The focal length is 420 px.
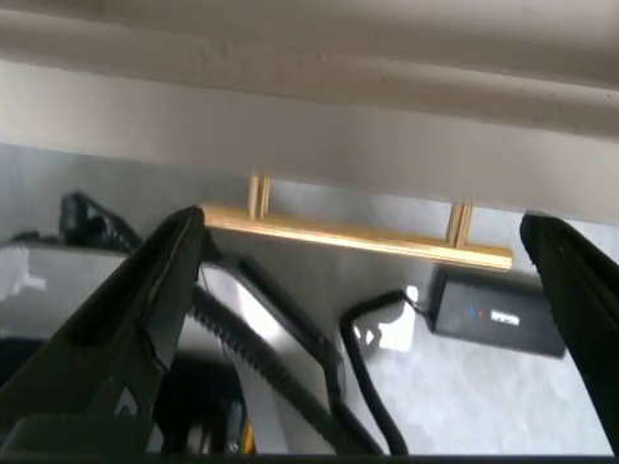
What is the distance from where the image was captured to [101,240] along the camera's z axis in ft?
1.48

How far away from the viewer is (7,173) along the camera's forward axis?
714 millimetres

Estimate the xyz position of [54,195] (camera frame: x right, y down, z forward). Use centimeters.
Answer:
(-41.5, -6.0, 70.7)

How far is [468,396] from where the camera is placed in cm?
70.5

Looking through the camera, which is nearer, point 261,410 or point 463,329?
point 261,410

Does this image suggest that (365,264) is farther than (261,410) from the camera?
Yes

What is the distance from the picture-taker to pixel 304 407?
1.430 feet

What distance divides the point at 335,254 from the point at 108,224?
0.35 m

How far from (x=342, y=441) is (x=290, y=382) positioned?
3.60 inches

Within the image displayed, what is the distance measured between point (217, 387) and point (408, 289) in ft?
1.14

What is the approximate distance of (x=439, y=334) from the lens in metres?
0.65

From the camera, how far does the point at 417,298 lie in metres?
0.68

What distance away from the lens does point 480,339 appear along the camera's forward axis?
2.115 ft

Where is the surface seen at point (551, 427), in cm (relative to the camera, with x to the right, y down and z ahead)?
(42.3, 34.2, 70.1)

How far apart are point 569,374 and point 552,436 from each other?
4.76 inches

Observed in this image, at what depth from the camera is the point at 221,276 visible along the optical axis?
425mm

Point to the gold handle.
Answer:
(356,236)
